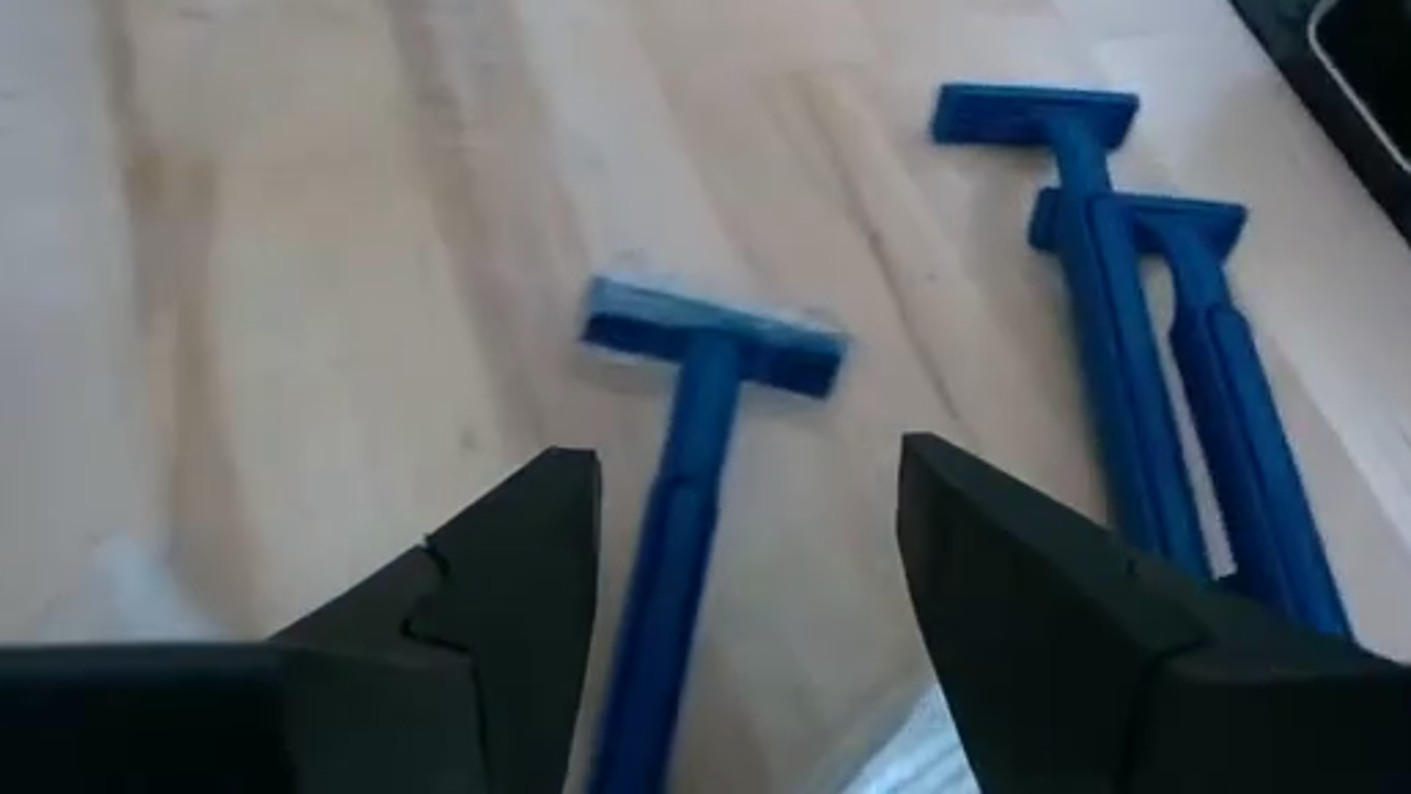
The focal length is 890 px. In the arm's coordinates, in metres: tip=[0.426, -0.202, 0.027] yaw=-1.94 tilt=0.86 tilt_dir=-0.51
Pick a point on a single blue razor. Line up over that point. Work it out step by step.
Single blue razor: pixel (698, 399)
Spot straight below the gripper: (715, 504)
Offset right in the image ≈ -0.001 m
Offset up in the image ≈ 0.017 m
Image right, in the arm's axes = (cos(yaw), sin(yaw)) = (cos(-1.94), sin(-1.94)) = (-0.361, -0.933)
Image up, in the arm's axes = (-sin(yaw), cos(yaw)) = (0.933, -0.361)
Move = offset right × image right + offset up × image up = -0.001 × (-0.361, -0.933) + 0.017 × (0.933, -0.361) = (0.016, -0.005) m
New position = tip + move = (0.426, -0.202) + (0.016, -0.005) = (0.442, -0.207) m
Distance to move = √(0.016² + (-0.005)²) = 0.017 m
Lined up to begin with (within 0.02 m)? 0.017 < 0.02, so yes
